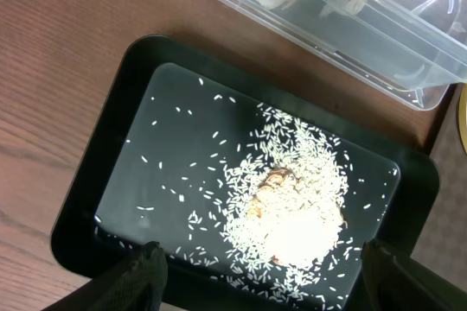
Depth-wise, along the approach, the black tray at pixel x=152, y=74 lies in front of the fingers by 6.8 inches.
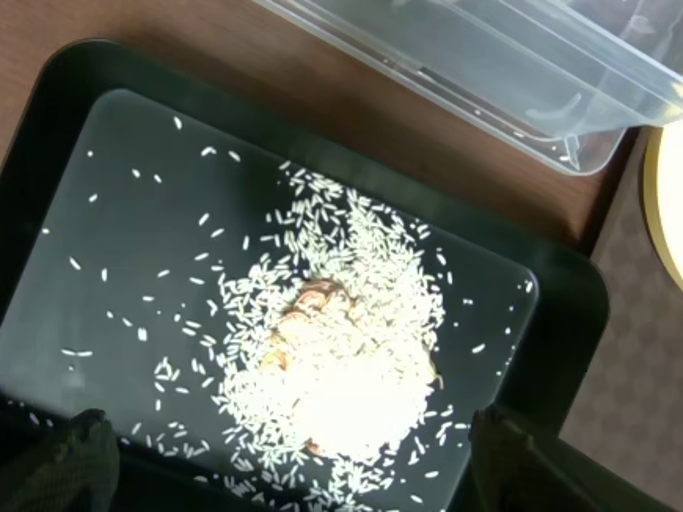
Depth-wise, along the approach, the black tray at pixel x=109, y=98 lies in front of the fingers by 6.9 inches.
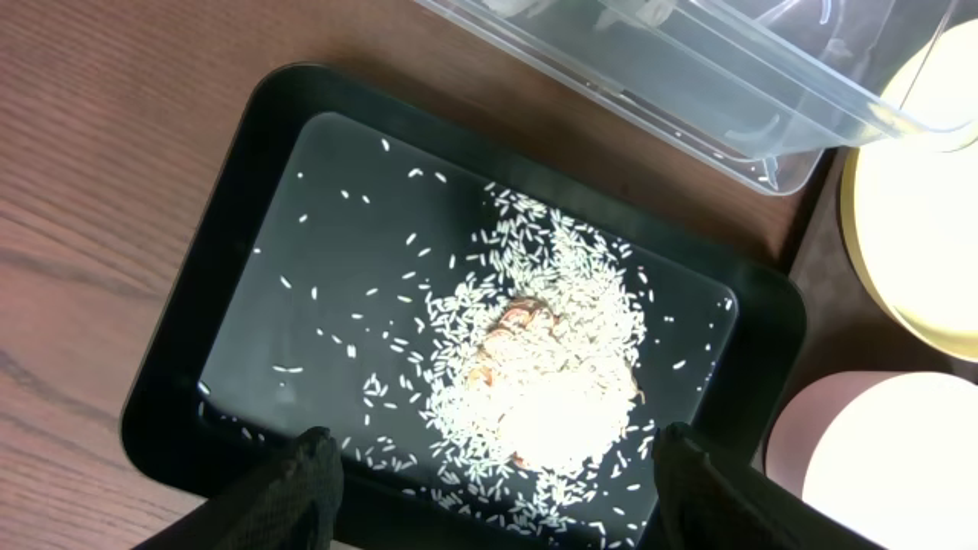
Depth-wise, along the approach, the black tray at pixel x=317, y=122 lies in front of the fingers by 6.9 inches.
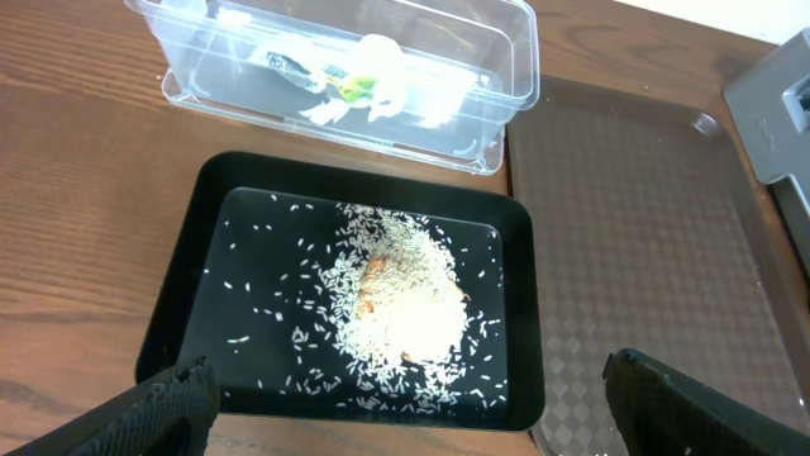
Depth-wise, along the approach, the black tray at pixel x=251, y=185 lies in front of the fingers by 10.2 inches.
